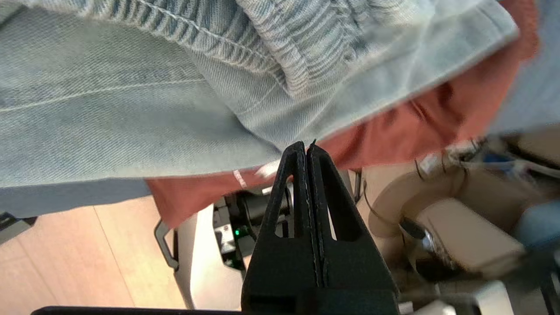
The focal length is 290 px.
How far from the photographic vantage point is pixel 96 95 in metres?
0.17

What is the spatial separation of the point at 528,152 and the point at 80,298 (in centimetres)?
177.5

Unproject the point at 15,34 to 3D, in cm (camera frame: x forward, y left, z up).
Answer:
(14.0, 12.7, 6.1)

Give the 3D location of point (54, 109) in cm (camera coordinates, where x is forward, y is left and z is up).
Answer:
(15.9, 12.4, 2.8)

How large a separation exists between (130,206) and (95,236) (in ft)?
0.47

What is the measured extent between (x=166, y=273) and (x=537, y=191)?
151.1cm

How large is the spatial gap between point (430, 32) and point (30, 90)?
268mm

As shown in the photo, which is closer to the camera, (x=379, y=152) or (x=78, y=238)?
(x=379, y=152)

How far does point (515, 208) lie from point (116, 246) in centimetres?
158.9

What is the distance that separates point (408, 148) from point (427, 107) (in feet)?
0.17

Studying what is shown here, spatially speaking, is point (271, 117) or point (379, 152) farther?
point (379, 152)

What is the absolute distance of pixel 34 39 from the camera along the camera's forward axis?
143 millimetres

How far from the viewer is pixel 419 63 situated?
23.0 cm

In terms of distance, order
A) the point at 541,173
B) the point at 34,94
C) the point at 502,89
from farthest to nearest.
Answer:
the point at 541,173, the point at 502,89, the point at 34,94

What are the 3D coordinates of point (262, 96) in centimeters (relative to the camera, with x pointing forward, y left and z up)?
(19.1, 1.0, 4.2)

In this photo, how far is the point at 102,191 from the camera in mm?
262

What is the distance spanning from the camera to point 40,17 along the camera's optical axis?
14.0 centimetres

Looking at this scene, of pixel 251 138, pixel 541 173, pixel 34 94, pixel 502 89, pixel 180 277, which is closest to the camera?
pixel 34 94

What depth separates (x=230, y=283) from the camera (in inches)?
32.36

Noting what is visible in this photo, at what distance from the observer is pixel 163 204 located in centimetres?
27.5

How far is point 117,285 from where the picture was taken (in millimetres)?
998

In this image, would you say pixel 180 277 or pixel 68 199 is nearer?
pixel 68 199

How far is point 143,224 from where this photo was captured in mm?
962
